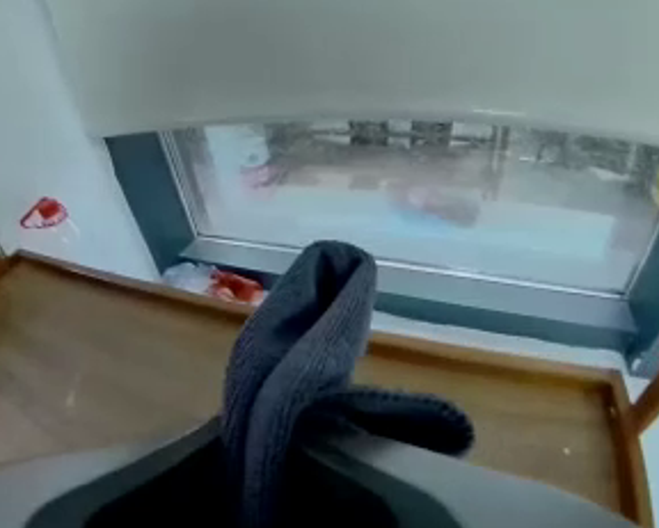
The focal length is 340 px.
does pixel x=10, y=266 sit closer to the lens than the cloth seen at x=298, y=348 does nope
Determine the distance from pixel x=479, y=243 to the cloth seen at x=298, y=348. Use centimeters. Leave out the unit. 65.2
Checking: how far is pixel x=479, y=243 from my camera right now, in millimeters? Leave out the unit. 669
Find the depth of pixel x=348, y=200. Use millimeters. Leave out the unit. 866
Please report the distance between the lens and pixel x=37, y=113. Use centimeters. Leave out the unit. 37.3
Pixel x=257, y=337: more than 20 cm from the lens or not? nope
